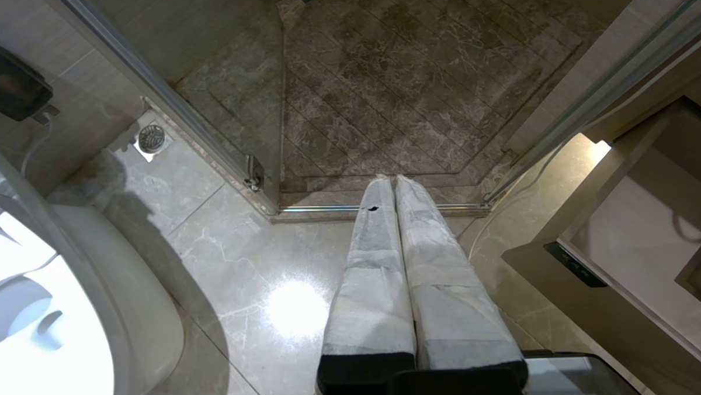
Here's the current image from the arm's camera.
Looking through the camera, the polished pale marble floor tiles at 266,284 is about 39.7 inches away.
The depth of the small black rectangular plate at 575,265 is 22.6 inches.
Looking through the camera, the spot at pixel 583,33 is about 46.0 inches away.
Comparing how far the spot at pixel 224,383 and the spot at pixel 666,367 are from the camera, the nearer is the spot at pixel 666,367.
The image puts the spot at pixel 582,62 at a depth of 26.6 inches.
The spot at pixel 637,335 lies at roughly 23.5 inches from the camera.
Comparing the spot at pixel 75,248 with the spot at pixel 372,141, the nearer to the camera is the spot at pixel 75,248.
